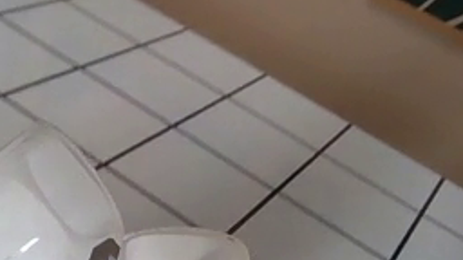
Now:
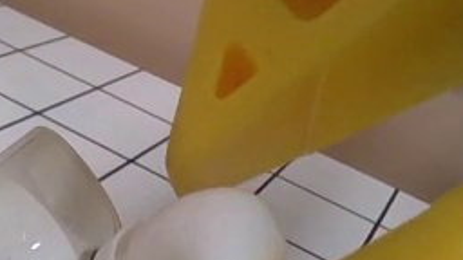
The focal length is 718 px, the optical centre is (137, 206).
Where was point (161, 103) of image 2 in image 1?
[206, 67]
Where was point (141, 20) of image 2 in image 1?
out of view
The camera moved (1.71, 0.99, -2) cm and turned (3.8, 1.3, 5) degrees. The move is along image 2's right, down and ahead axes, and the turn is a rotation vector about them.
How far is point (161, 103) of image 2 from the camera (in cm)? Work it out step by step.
Match in image 1: (206, 67)
Lens distortion: small
With the camera's turn undone = (206, 67) rotated by (-3.8, -1.3, -5) degrees = (179, 111)
Shift in x = 179 - 161 = 18 px
Pixels from centre = 179 - 137 = 42 px
Depth = (focal length * move right - pixels from centre * move ahead) / shift = (718 * 1.71 - 42 * (-2)) / 18 = (1227.78 - (-84)) / 18 = 1311.78 / 18 = 72.9 cm
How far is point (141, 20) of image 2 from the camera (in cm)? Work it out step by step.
Match in image 1: out of view, so can't triangulate
Depth: about 84.1 cm
